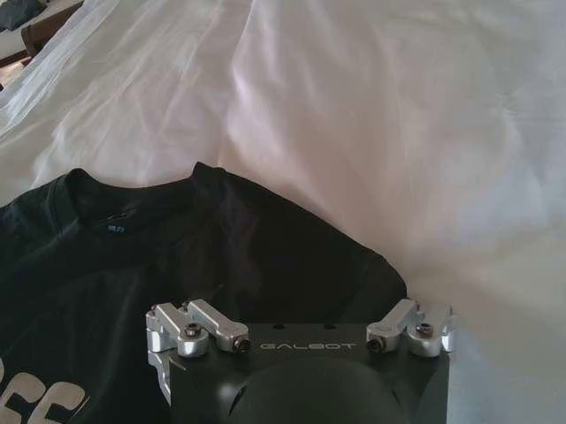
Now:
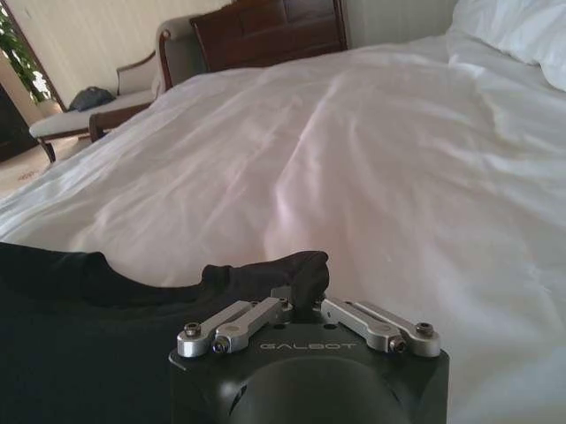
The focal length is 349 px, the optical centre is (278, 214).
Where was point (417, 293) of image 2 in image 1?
[383, 141]
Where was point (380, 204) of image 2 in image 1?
[342, 59]
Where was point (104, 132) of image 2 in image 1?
[42, 46]
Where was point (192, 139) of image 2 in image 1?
[136, 31]
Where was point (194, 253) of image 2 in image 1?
[158, 149]
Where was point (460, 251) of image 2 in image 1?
[425, 91]
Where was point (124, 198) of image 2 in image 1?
[77, 110]
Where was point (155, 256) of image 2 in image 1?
[120, 160]
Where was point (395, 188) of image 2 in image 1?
[357, 39]
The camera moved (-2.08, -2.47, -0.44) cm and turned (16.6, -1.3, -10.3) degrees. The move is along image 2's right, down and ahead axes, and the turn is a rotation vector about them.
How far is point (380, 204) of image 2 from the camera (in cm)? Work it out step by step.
Match in image 1: (342, 59)
Lens distortion: small
With the camera's turn undone = (342, 59) rotated by (-16.6, 1.3, 10.3) degrees = (361, 181)
Disparity in y = 181 - 204 = -23 px
Pixels from centre = 181 - 214 = -33 px
Depth = (focal length × move down - pixels from centre × move ahead) / disparity = (349 × (-2.47) - (-33) × (-0.44)) / (-23) = (-862.03 - 14.52) / (-23) = -876.55 / (-23) = 38.1 cm
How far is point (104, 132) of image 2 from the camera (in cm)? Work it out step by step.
Match in image 1: (42, 46)
Lens distortion: small
With the camera's turn undone = (42, 46) rotated by (-16.6, 1.3, 10.3) degrees = (98, 126)
Disparity in x = 98 - 104 = -6 px, too small to triangulate
Estimated depth ≈ 164.1 cm
